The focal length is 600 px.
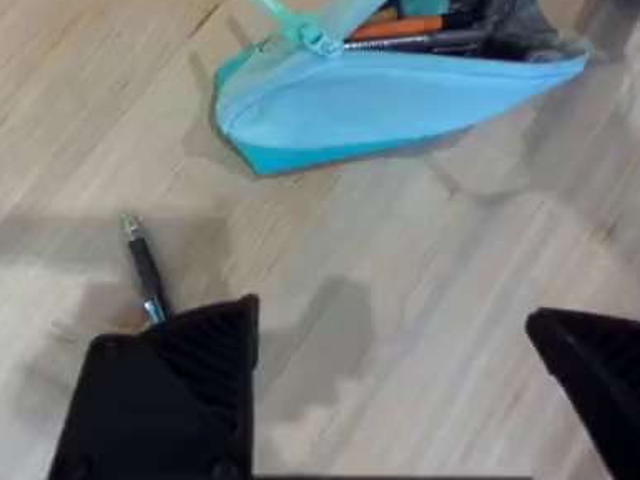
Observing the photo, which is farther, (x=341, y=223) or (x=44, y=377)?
(x=341, y=223)

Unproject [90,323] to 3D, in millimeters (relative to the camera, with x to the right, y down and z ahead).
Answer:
(-141, 51, 360)

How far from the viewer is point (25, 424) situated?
34.1 centimetres

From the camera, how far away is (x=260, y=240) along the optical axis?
1.318 feet

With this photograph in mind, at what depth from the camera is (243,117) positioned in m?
0.360

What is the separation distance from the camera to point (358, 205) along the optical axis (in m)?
0.428

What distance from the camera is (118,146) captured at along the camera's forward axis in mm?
376

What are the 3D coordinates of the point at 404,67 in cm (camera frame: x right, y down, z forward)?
(4.6, -9.4, 34.3)

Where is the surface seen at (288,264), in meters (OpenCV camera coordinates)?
(-0.022, 0.017, 0.407)

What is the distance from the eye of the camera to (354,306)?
421 mm

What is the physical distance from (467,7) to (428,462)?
0.321 metres

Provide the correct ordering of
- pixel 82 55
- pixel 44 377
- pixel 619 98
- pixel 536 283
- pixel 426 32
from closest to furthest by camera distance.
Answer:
1. pixel 44 377
2. pixel 82 55
3. pixel 426 32
4. pixel 536 283
5. pixel 619 98

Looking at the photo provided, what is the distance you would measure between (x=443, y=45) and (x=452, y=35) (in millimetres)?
10

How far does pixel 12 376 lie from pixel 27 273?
0.203 feet

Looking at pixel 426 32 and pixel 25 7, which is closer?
pixel 25 7

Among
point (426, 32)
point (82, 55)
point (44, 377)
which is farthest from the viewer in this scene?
point (426, 32)

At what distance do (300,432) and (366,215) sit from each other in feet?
0.511

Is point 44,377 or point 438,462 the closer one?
point 44,377

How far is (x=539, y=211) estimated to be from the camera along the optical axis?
0.479m

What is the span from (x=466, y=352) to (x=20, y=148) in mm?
331

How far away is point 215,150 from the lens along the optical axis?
0.397 m

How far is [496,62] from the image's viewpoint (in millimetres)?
361
